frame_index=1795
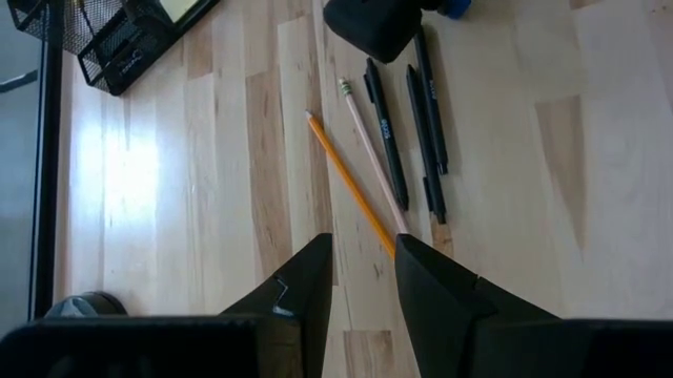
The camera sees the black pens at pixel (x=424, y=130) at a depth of 0.294 metres.
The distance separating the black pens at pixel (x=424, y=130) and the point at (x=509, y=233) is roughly 0.109 metres.
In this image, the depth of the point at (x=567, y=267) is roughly 0.250 metres.
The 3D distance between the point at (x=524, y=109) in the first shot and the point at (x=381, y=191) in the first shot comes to 0.135 metres.
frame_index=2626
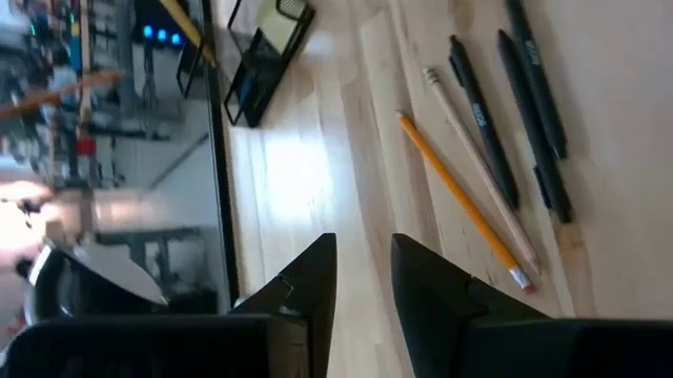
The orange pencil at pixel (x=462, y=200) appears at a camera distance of 0.264 metres.
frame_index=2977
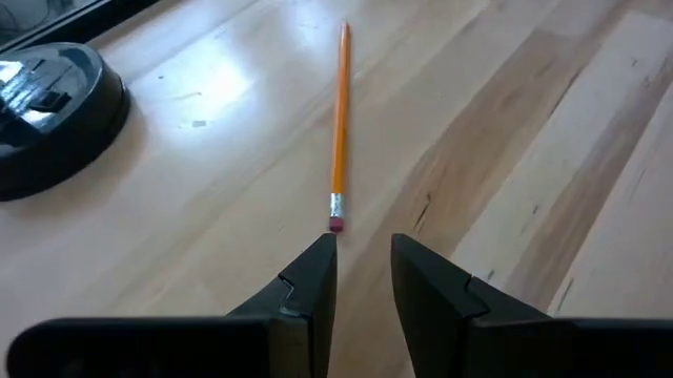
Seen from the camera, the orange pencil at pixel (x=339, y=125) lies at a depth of 0.211 metres.
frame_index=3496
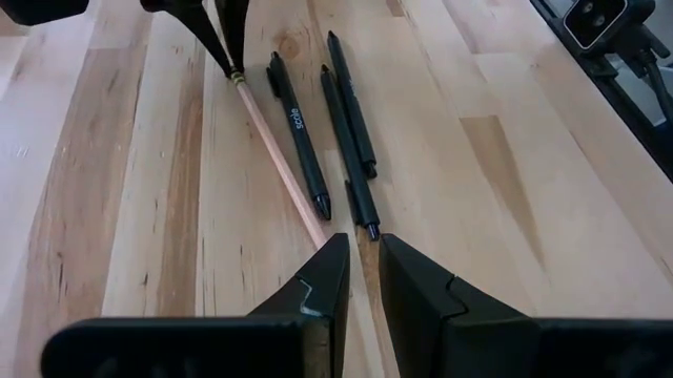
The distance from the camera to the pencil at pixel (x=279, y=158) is 0.215 metres.
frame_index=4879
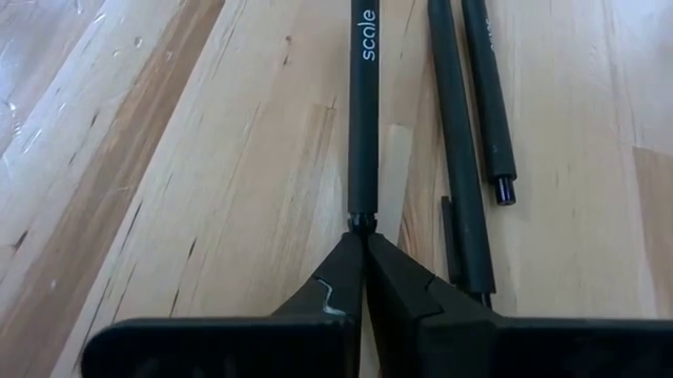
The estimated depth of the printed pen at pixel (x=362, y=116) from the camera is 0.114 metres.
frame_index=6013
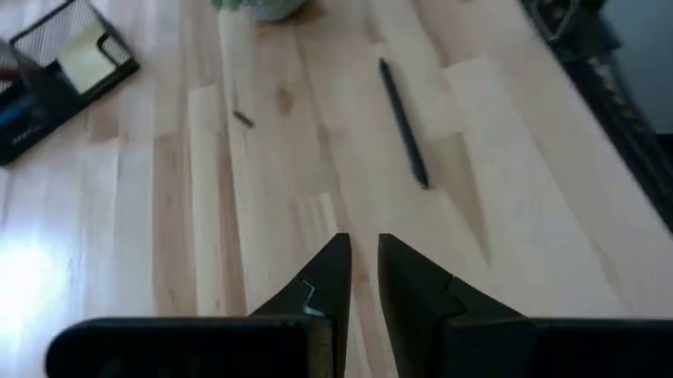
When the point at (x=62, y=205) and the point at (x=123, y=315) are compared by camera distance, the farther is the point at (x=62, y=205).
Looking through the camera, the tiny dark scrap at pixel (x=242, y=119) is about 0.351 metres away.
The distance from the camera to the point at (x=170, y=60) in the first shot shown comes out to 0.426 metres.
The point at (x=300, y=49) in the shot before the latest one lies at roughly 0.134 metres from the camera.
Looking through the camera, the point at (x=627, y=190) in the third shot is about 0.166 metres away.
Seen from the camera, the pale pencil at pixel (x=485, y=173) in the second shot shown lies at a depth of 0.249 metres.
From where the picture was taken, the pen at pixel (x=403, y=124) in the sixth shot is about 0.305 metres away.
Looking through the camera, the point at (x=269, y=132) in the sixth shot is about 0.337 metres away.
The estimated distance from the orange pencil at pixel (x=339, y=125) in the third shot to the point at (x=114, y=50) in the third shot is 0.228 metres.
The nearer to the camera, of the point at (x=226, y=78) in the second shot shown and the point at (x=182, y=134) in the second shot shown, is the point at (x=226, y=78) in the second shot shown.
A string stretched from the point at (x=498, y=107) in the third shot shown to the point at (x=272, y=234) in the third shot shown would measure 0.154 metres.
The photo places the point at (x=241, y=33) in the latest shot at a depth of 0.399 metres.
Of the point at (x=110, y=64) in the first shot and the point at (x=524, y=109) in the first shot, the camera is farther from the point at (x=110, y=64) in the first shot.
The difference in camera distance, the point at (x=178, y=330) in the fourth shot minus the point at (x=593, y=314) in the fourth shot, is -0.144 metres.
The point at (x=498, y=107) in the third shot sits 0.206 metres from the camera.
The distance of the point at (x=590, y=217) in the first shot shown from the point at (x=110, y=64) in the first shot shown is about 0.537 metres.
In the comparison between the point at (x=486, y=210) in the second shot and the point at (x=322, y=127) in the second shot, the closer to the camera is the point at (x=486, y=210) in the second shot.
